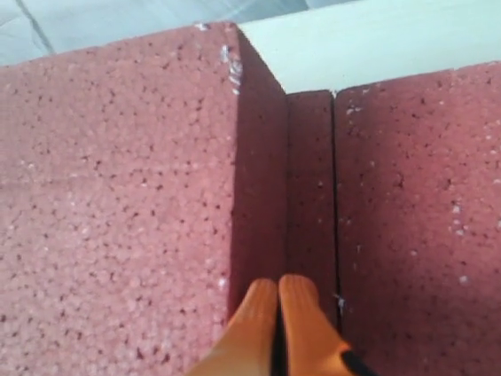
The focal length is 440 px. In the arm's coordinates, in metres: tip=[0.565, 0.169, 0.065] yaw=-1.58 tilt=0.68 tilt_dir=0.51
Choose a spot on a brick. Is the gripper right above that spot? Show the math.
Brick: at (452, 157)
Spot straight below the gripper: (318, 306)
Error right in the image ≈ 0.048 m
Error up in the image ≈ 0.052 m
Image right, in the arm's axes = (cos(yaw), sin(yaw)) = (cos(-1.58), sin(-1.58)) = (-0.009, -1.000)
Image up, in the arm's axes = (-sin(yaw), cos(yaw)) = (1.000, -0.009)
Move = error right × image right + error up × image up = 0.048 × (-0.009, -1.000) + 0.052 × (1.000, -0.009) = (0.052, -0.048) m
Goal = tip + move = (0.565, 0.169) + (0.052, -0.048) = (0.617, 0.121) m
Distance to move = √(0.052² + (-0.048)²) = 0.071 m
Lined up (within 0.02 m)? 0.071 ≥ 0.02, so no
